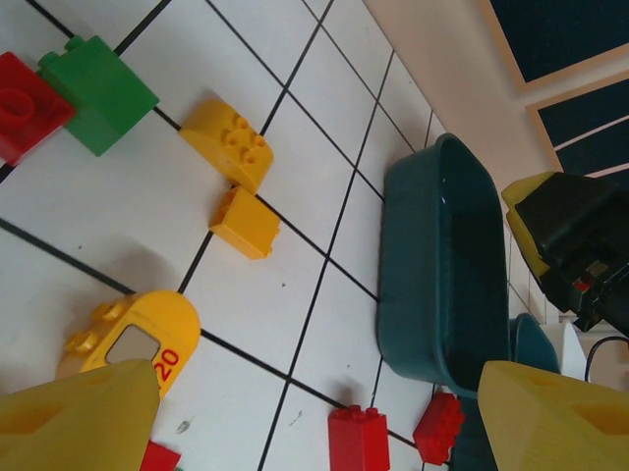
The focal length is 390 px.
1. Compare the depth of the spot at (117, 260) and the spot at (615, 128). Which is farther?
The spot at (615, 128).
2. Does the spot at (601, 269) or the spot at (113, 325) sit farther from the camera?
The spot at (601, 269).
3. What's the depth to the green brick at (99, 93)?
0.176 m.
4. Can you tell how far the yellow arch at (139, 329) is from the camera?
0.171 m.
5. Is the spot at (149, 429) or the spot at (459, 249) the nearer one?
The spot at (149, 429).
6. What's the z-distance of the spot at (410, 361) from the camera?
0.320 m.
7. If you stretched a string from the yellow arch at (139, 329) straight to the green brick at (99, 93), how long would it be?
0.109 m.
